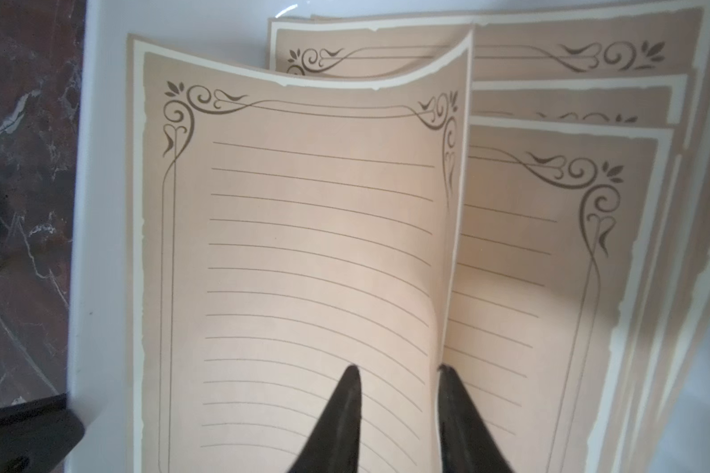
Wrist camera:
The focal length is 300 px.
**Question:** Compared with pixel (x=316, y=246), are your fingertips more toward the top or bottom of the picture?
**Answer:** bottom

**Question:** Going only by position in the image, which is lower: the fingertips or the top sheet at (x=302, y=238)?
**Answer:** the fingertips

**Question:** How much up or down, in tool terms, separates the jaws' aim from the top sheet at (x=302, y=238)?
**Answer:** up 0.4 centimetres

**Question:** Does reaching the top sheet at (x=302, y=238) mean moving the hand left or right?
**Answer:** left

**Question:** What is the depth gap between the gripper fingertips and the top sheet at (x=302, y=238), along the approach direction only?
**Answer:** 7.0 centimetres

